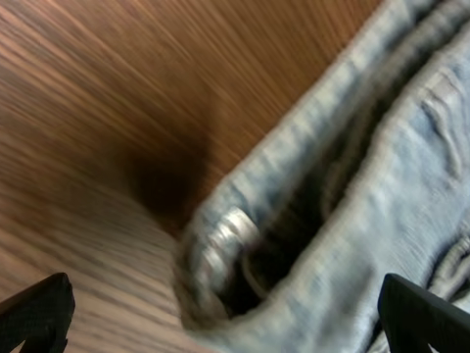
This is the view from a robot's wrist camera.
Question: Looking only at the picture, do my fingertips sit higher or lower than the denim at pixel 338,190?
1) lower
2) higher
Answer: 1) lower

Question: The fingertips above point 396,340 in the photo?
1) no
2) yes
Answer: 2) yes

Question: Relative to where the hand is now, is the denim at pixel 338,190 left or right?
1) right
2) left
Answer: 1) right

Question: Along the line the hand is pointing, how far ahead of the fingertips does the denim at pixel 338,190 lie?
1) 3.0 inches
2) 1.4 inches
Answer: 1) 3.0 inches

